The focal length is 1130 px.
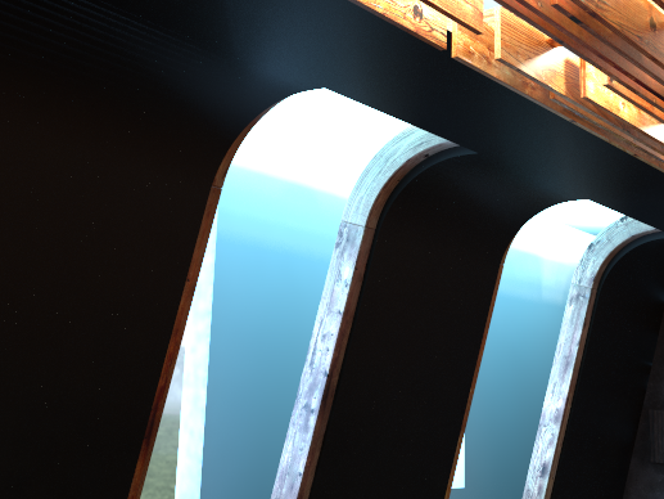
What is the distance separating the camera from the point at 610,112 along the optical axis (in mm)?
4835

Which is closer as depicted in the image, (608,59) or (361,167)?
(608,59)

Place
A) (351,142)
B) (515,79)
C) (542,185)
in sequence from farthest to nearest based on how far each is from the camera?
(351,142) > (542,185) > (515,79)

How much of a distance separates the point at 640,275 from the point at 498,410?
1.74m

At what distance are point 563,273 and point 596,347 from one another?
2323 mm

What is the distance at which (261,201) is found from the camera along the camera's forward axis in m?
7.63

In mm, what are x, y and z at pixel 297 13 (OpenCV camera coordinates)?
(-127, -866, 4083)

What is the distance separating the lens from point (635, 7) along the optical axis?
3917 millimetres

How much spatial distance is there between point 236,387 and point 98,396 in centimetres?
230

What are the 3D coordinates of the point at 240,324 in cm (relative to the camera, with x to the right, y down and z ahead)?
(-59, 48, 740)

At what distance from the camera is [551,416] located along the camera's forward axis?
9.25m

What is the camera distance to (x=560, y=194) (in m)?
7.37

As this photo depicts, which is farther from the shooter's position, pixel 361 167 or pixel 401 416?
pixel 361 167

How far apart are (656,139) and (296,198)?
3.21 metres

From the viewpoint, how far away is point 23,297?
4638mm

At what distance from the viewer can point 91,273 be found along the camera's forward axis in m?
4.89

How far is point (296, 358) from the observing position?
7872 millimetres

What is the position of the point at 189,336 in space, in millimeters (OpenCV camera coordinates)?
(-902, 539, 7244)

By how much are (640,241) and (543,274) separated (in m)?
2.23

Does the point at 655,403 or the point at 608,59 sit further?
the point at 655,403

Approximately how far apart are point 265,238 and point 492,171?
1732 millimetres

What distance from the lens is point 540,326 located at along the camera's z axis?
36.5ft

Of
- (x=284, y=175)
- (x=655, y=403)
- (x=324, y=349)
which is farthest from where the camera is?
(x=655, y=403)
